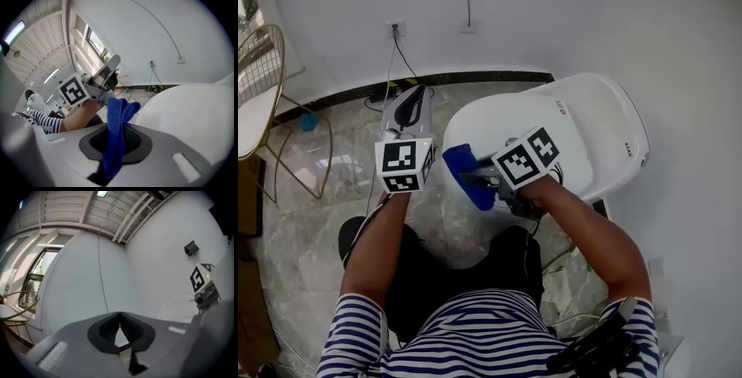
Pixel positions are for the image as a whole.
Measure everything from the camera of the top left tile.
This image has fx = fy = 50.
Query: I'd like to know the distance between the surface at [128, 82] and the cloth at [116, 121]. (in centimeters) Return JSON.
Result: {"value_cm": 115.1}
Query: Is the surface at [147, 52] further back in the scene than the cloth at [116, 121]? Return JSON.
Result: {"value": true}
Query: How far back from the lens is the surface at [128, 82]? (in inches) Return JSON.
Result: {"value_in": 45.9}
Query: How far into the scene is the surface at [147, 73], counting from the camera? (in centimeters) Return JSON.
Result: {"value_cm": 73.1}
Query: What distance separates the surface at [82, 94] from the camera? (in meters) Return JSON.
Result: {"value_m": 0.115}
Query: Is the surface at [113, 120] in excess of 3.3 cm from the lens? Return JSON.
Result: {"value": true}
